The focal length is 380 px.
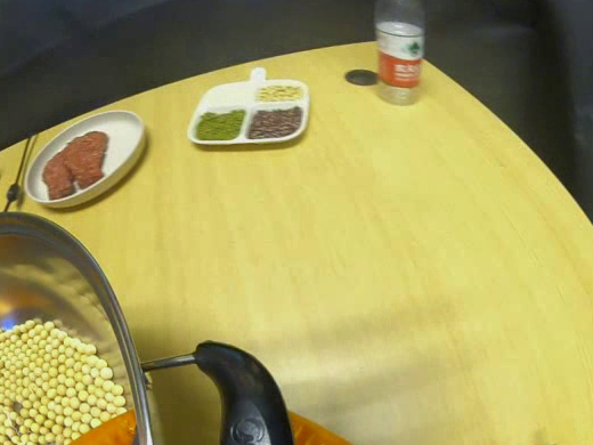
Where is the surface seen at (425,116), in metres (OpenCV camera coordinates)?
(0.186, -0.166, 0.471)

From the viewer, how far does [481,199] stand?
0.369m

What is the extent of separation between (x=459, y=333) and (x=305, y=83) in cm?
43.7

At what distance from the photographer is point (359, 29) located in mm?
635

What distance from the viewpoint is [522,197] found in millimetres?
367

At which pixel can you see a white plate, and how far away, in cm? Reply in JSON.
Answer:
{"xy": [118, 137], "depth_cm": 50.8}

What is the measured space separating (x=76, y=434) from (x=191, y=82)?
64.2 cm

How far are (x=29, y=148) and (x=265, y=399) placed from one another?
0.709 m

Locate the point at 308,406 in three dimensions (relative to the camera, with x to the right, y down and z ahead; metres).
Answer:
(0.016, 0.159, 0.250)

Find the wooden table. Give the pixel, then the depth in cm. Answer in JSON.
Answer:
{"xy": [391, 260], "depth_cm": 33.2}

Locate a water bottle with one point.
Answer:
(398, 38)

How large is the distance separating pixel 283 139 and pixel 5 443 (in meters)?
0.433

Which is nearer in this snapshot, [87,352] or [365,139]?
[87,352]

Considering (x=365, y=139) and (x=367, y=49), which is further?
(x=367, y=49)

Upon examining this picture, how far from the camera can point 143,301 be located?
0.325 metres

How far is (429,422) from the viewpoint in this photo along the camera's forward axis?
0.759 ft

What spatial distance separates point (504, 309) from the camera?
0.286 m

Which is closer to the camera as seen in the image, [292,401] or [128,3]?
[292,401]

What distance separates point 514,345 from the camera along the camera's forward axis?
26.3 cm

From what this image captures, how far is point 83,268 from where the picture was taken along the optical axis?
5.14 inches
